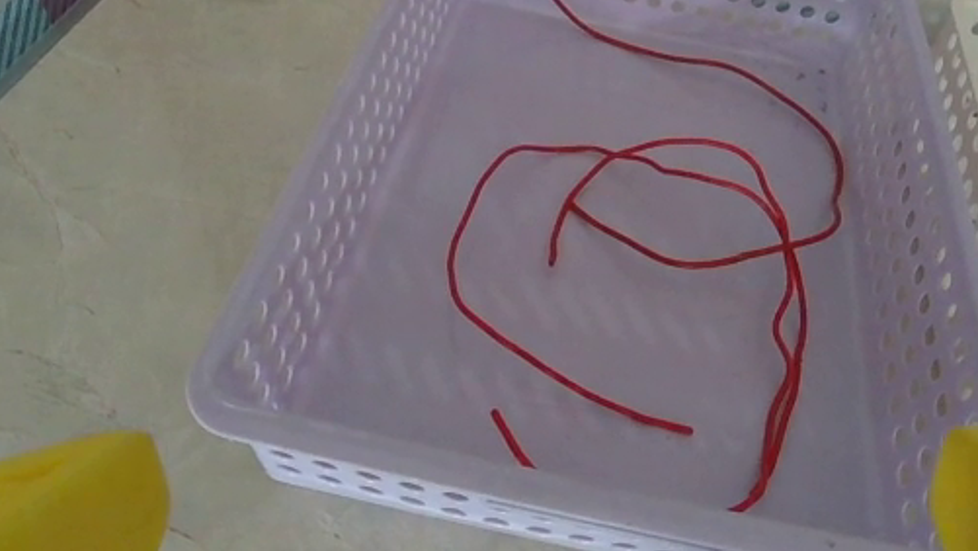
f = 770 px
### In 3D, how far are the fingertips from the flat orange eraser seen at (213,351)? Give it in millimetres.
not in this picture

### Need the left-right offset of the lilac basket seen at (319,278) wrt the fingertips. Give it in millimetres.
left 89mm

